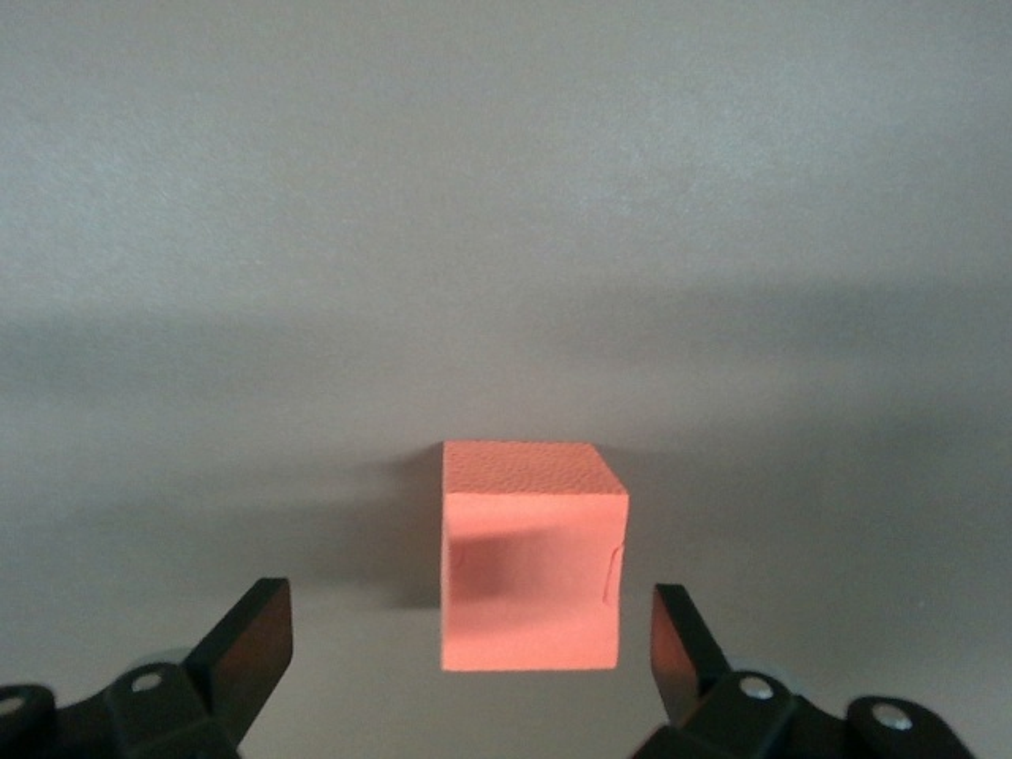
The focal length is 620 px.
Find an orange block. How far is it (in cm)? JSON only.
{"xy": [530, 554], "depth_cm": 18.9}
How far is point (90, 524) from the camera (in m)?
0.234
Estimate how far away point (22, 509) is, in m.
0.231
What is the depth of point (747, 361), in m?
0.243
